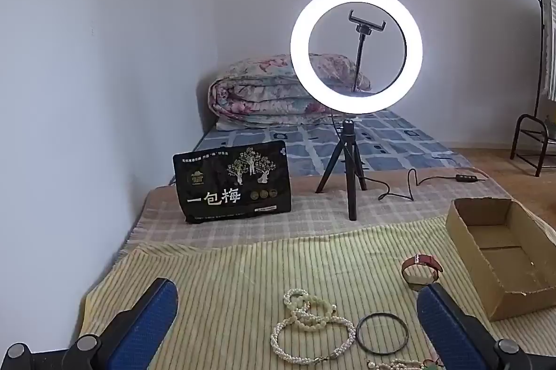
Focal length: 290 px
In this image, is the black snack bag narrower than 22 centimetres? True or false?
true

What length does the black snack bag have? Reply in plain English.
The longest visible dimension of the black snack bag is 23.5 centimetres.

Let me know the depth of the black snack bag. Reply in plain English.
The black snack bag sits 58.6 centimetres from the camera.

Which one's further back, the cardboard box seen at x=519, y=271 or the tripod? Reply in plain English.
Between the cardboard box seen at x=519, y=271 and the tripod, the greater distance from the camera belongs to the tripod.

